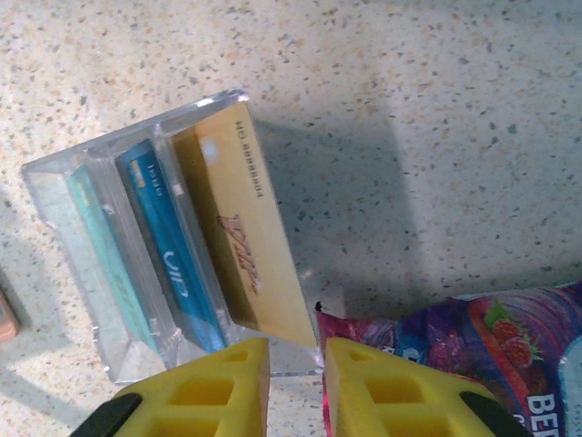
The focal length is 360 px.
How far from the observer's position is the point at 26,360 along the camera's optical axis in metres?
0.218

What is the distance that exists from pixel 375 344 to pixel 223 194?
0.300 ft

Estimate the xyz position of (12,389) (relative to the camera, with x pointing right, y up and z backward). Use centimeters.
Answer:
(-17.6, -10.9, -22.4)

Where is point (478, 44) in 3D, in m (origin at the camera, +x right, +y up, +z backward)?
(0.082, 0.076, -0.156)

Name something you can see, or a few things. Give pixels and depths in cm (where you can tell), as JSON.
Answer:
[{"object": "teal card", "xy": [100, 256]}, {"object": "clear tray", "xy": [136, 132]}, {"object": "gold card", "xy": [246, 247], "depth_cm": 13.2}, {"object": "blue card", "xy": [173, 264], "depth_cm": 14.7}]

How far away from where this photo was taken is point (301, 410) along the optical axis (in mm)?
207

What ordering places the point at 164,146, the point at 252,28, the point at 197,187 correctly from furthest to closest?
the point at 252,28
the point at 197,187
the point at 164,146

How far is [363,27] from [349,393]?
0.500 feet

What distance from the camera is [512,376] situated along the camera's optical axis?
15.2 centimetres

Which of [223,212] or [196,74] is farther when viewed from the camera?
[196,74]

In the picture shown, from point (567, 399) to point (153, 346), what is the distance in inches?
7.03

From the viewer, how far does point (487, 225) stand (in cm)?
17.3

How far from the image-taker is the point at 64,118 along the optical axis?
181mm

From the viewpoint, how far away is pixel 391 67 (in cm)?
16.2

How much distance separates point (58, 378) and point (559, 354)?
271 millimetres

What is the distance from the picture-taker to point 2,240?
20.1cm

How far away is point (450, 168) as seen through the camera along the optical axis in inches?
6.65

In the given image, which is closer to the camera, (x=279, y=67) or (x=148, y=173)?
(x=148, y=173)
